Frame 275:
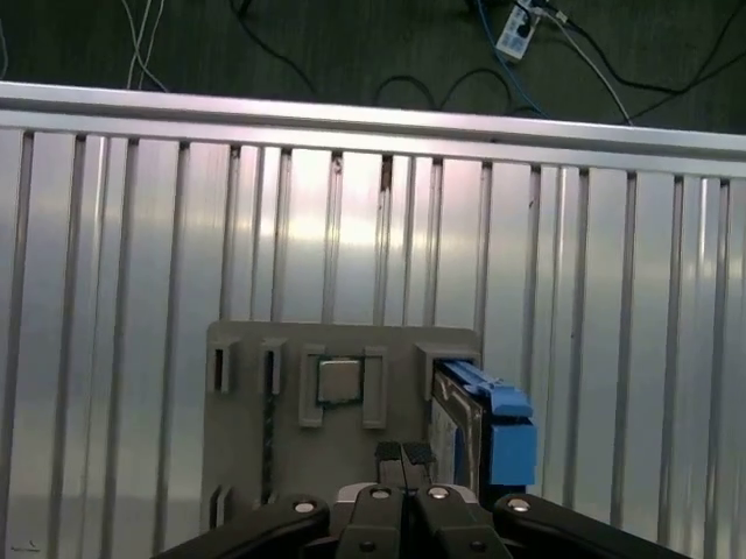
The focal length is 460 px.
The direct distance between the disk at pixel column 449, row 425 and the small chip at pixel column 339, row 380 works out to 104 mm.
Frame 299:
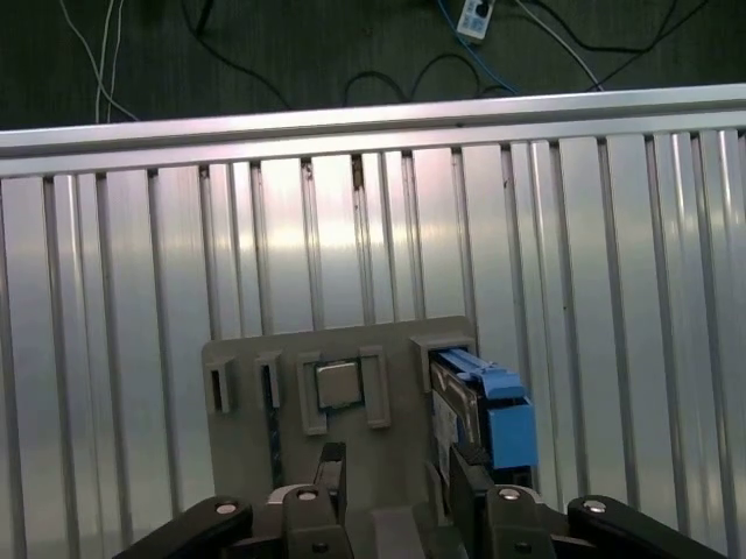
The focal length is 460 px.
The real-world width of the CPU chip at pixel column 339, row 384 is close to 31 mm.
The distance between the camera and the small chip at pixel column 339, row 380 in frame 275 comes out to 344 mm.
